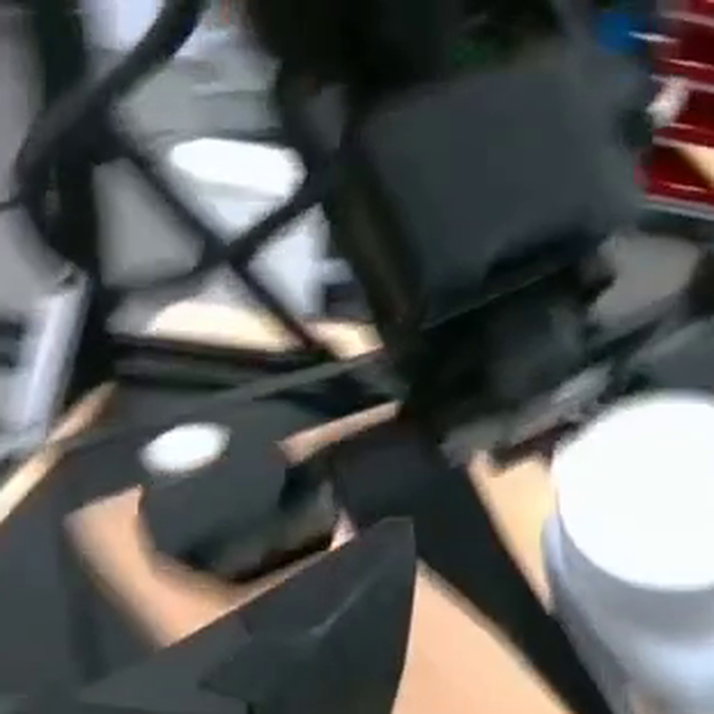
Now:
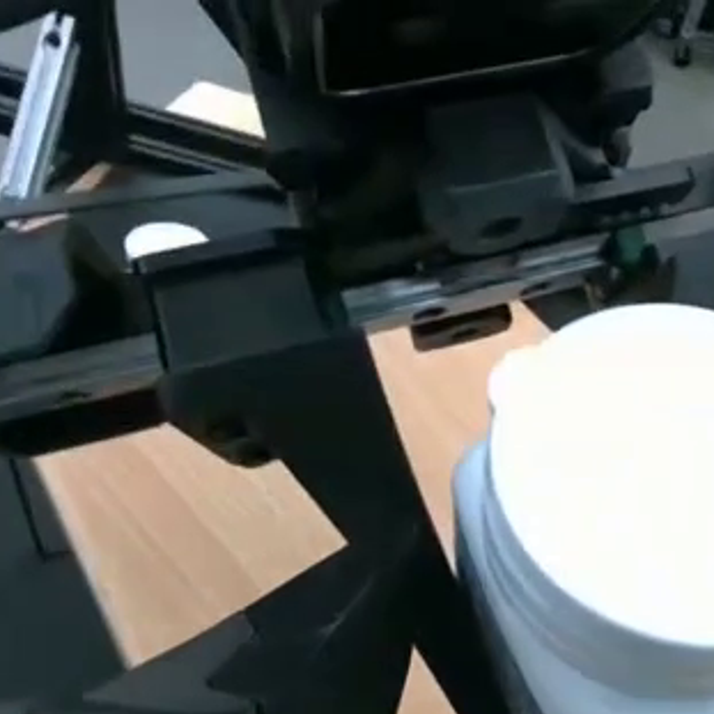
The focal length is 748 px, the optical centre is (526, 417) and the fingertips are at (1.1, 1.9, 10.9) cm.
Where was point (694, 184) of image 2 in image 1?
[659, 322]
